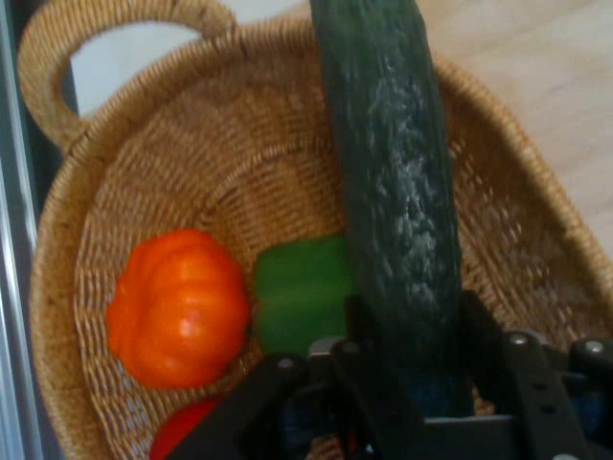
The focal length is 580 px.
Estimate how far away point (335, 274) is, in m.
0.245
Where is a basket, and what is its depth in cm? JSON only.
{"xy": [214, 143], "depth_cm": 31.6}
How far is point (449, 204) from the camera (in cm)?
17.1
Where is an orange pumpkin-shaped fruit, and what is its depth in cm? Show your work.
Position in the image: (177, 313)
Endpoints: (178, 231), (178, 387)
Size in pixels = 387 − 231 = 156 px
Real size ≈ 7.6 cm
Depth = focal length × real size ÷ size in pixels = 580 × 7.6 ÷ 156 = 28.3 cm
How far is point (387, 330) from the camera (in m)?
0.167
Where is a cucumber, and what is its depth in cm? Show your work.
Position in the image: (377, 69)
Endpoints: (346, 213), (452, 196)
Size in pixels = √((452 − 346)² + (213 − 196)²) = 107 px
Real size ≈ 3.1 cm
Depth = focal length × real size ÷ size in pixels = 580 × 3.1 ÷ 107 = 16.8 cm
